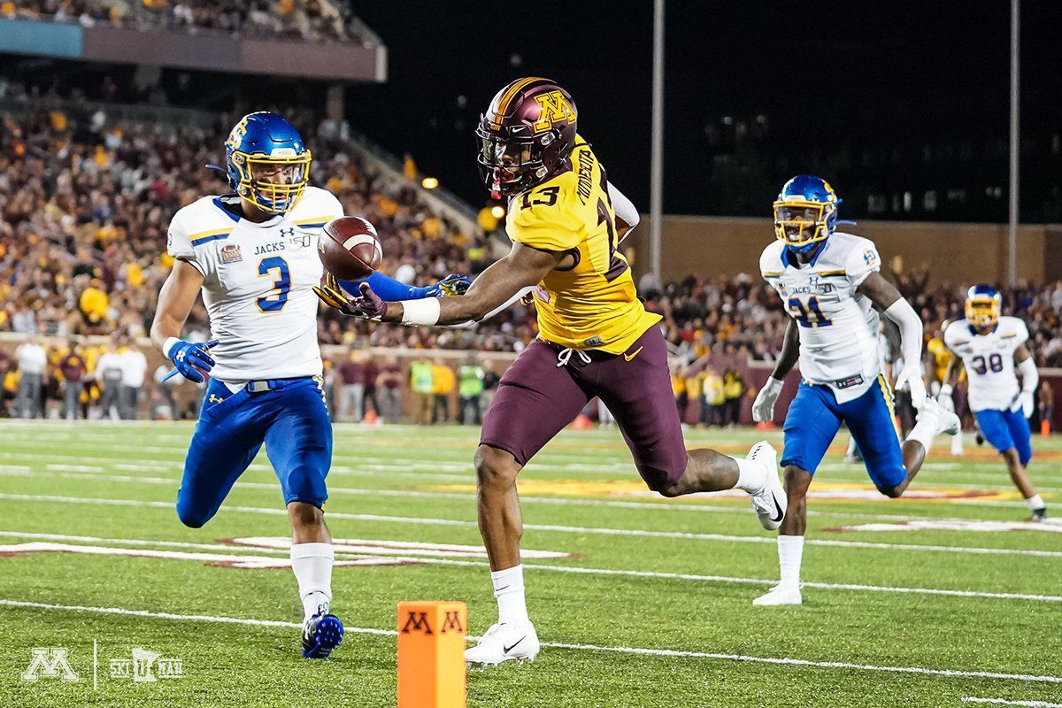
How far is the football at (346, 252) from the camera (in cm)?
964.1
